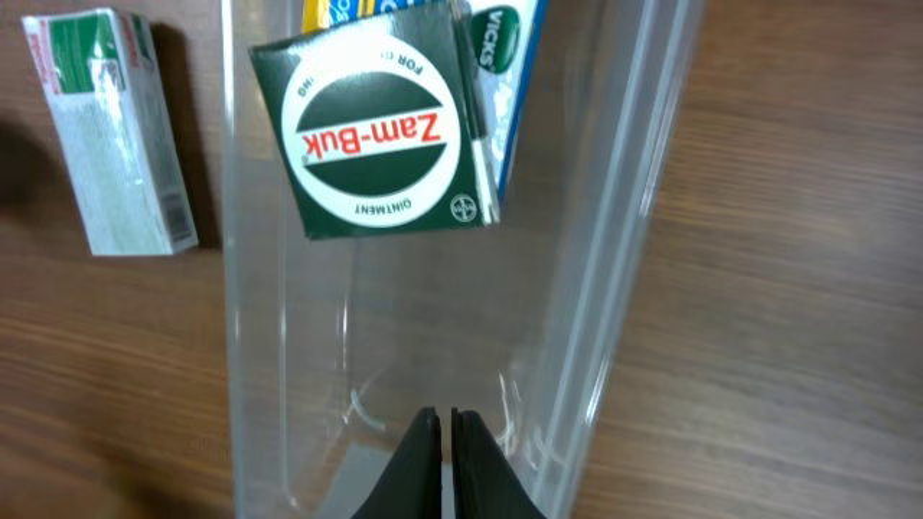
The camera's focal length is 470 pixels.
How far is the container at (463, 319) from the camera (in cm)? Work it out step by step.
Actual size ≈ 22.9 cm
Opposite edges: (225, 259), (638, 259)
Size in the image = 638 − 225 = 413 px
Depth = focal length × actual size / size in the image = 470 × 22.9 / 413 = 26.1 cm
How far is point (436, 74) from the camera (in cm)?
13.0
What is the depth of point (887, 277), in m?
0.225
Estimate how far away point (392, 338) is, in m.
0.268
